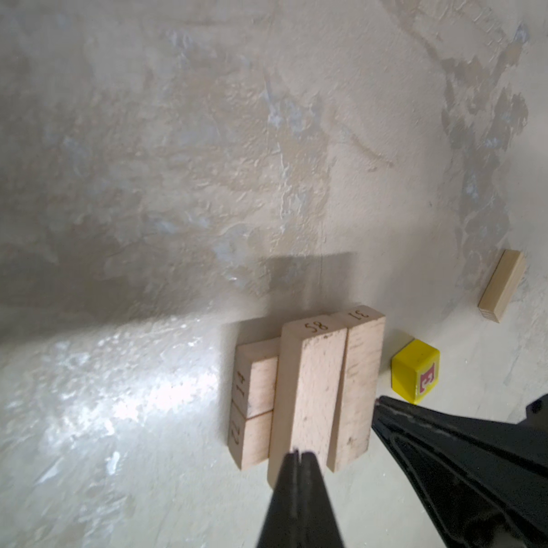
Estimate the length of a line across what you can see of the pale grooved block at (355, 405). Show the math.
Physical span ≈ 7.6 cm
Edge pixels: (353, 460), (359, 306)
Apparent span = √((359 − 353)² + (460 − 306)²) = 154 px
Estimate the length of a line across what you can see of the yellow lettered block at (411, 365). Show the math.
Physical span ≈ 3.5 cm
Edge pixels: (398, 352), (433, 387)
Apparent span = √((433 − 398)² + (387 − 352)²) = 49 px
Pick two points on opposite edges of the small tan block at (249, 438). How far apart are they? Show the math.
Physical span ≈ 1.9 cm
Edge pixels: (227, 436), (269, 440)
Apparent span = √((269 − 227)² + (440 − 436)²) = 42 px
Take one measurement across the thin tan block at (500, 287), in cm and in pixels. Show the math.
Physical span ≈ 6.5 cm
Edge pixels: (486, 318), (519, 251)
Apparent span = √((519 − 486)² + (318 − 251)²) = 75 px
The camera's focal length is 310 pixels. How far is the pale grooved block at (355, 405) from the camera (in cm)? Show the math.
Distance from the camera = focal length × physical span / apparent span = 310 × 7.6 / 154 = 15.3 cm
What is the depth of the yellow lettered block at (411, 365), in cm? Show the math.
Distance from the camera = focal length × physical span / apparent span = 310 × 3.5 / 49 = 22.1 cm
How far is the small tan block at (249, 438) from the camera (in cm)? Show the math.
Distance from the camera = focal length × physical span / apparent span = 310 × 1.9 / 42 = 14.0 cm
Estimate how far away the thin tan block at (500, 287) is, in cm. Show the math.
Distance from the camera = focal length × physical span / apparent span = 310 × 6.5 / 75 = 26.9 cm
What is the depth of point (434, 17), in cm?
15.8
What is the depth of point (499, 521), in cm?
13.8
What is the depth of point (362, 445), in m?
0.161
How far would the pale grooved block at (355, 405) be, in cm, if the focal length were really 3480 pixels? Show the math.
Distance from the camera = focal length × physical span / apparent span = 3480 × 7.6 / 154 = 171.7 cm
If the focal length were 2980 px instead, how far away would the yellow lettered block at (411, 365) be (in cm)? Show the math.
Distance from the camera = focal length × physical span / apparent span = 2980 × 3.5 / 49 = 212.9 cm
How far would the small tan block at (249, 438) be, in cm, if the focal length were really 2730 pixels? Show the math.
Distance from the camera = focal length × physical span / apparent span = 2730 × 1.9 / 42 = 123.5 cm
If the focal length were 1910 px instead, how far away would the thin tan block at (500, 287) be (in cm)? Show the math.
Distance from the camera = focal length × physical span / apparent span = 1910 × 6.5 / 75 = 165.5 cm
